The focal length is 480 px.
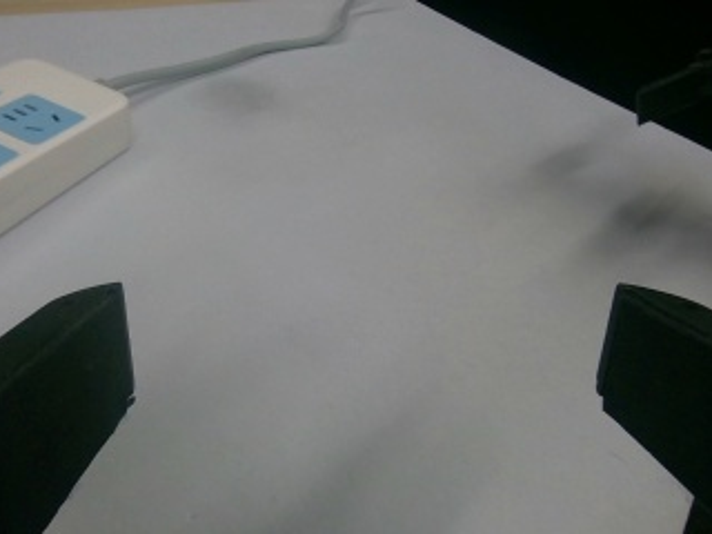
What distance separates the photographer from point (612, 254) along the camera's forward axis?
1.098 feet

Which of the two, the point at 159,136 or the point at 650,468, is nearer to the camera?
the point at 650,468

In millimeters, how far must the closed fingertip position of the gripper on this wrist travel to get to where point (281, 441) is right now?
91

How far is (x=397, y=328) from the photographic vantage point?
0.23 meters

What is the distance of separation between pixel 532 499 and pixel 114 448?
15.7 centimetres

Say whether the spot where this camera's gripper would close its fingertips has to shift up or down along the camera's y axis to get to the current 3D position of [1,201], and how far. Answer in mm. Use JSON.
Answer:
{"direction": "up", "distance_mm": 35}

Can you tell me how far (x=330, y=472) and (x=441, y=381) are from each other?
0.07 meters

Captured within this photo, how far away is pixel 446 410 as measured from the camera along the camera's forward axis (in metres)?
0.21

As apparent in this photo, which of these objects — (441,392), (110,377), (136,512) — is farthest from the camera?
(441,392)

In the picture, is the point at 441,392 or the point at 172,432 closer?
the point at 172,432

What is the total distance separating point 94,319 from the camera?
7.3 centimetres

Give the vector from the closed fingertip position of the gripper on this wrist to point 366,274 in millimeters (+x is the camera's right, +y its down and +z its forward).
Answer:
(4, -3, 141)

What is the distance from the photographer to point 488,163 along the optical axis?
378 mm

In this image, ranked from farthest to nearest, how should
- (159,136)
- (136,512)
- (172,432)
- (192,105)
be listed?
(192,105), (159,136), (172,432), (136,512)

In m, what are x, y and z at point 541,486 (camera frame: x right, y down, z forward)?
(0.074, 0.088, 0.198)

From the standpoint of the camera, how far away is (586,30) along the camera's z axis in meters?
0.62

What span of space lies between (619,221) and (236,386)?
311mm

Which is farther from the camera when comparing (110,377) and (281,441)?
(281,441)

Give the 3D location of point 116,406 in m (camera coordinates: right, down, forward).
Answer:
(-0.041, 0.024, 0.080)

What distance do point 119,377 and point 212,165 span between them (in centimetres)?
22.2

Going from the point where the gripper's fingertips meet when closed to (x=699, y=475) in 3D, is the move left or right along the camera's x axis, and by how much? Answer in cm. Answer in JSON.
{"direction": "right", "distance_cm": 4.9}

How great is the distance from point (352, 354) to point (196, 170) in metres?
0.14

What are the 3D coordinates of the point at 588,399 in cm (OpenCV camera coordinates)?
(11.0, 6.3, 23.8)

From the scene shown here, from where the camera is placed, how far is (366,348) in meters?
0.22

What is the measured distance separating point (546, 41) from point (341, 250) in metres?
0.54

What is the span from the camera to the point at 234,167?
0.939 ft

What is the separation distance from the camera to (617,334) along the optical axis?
8.7cm
